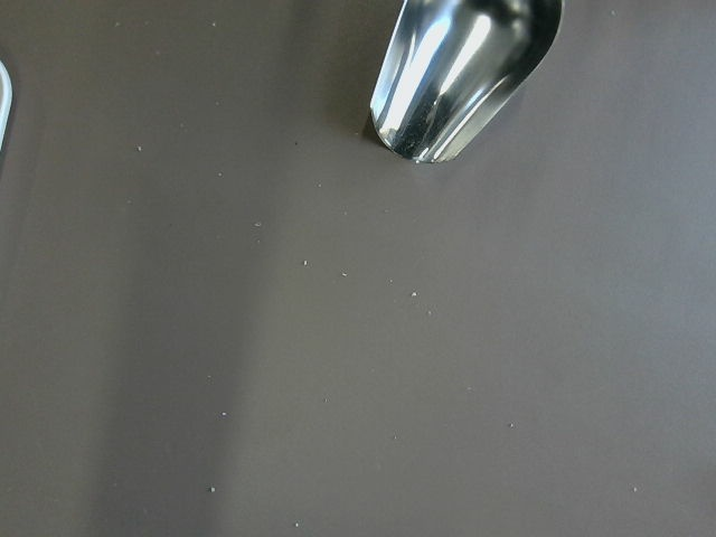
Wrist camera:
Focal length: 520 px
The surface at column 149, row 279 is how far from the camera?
36.0 cm or so.
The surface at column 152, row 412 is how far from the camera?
36.5 cm or so.
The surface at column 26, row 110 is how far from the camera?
34.9 cm or so.
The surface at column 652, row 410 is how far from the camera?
38.4 cm or so.
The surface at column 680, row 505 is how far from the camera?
39.0 cm or so.
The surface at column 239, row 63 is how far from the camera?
35.5 cm or so.
